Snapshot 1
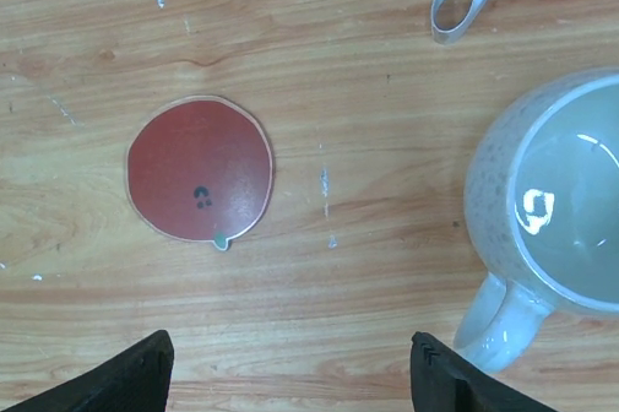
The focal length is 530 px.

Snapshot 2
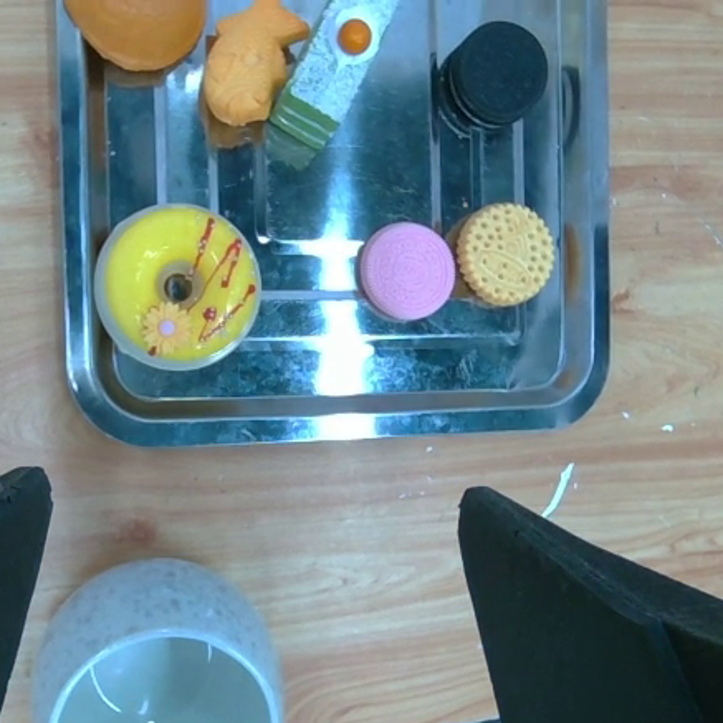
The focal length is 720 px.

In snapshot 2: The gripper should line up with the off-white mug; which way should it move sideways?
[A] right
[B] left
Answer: B
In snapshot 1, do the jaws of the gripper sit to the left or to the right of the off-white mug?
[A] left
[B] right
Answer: A
